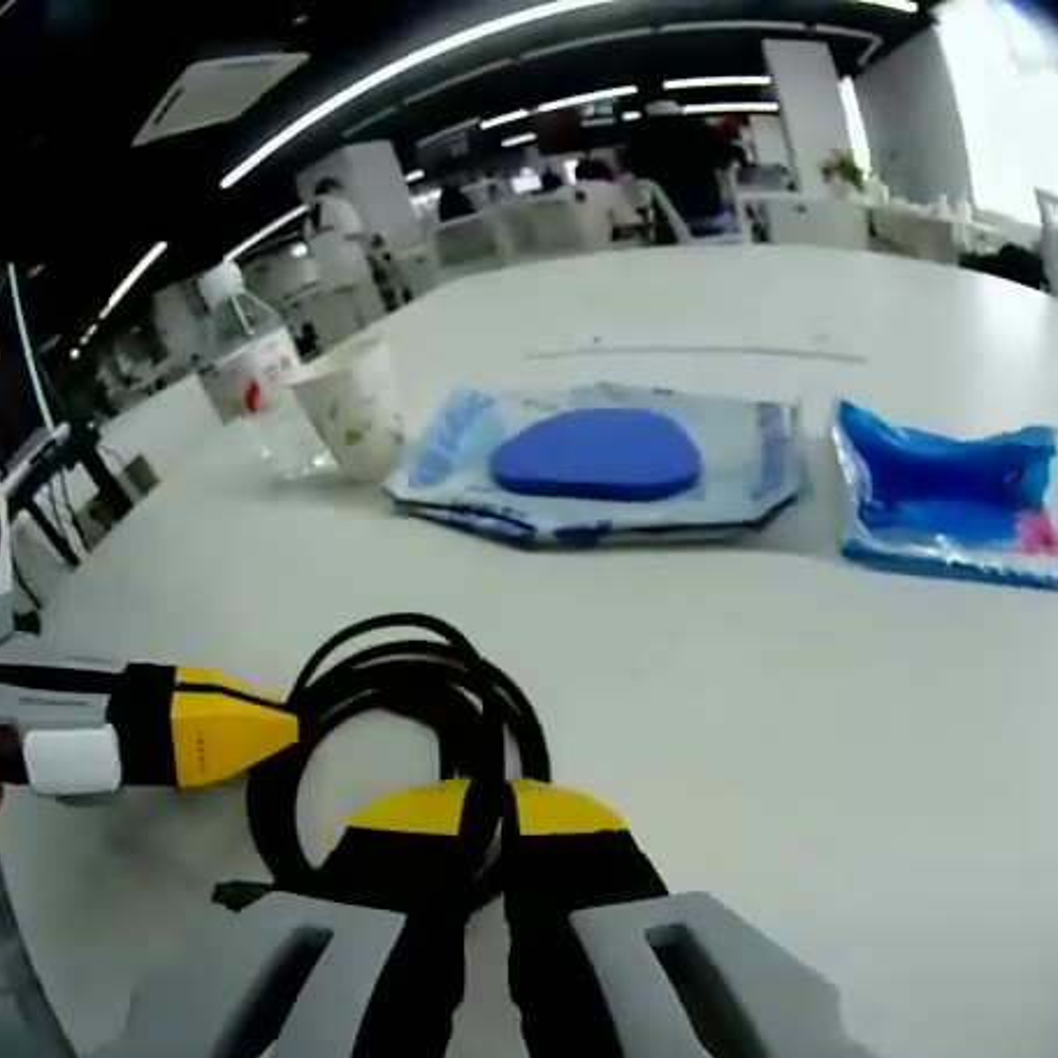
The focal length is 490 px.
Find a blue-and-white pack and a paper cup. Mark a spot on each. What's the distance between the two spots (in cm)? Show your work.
Blue-and-white pack: at (752, 474), depth: about 18.7 cm
Paper cup: at (344, 388), depth: about 26.6 cm
Offset in the image plane: about 20.6 cm
Depth offset = 26.6 - 18.7 = 7.9 cm
Total distance = sqrt(offset in the image plane^2 + depth offset^2) = sqrt(20.6^2 + 7.9^2) = 22.1 cm
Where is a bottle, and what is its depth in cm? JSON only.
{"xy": [251, 360], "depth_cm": 29.7}
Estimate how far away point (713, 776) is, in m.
0.118
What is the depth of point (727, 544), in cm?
17.9
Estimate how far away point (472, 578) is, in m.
0.213
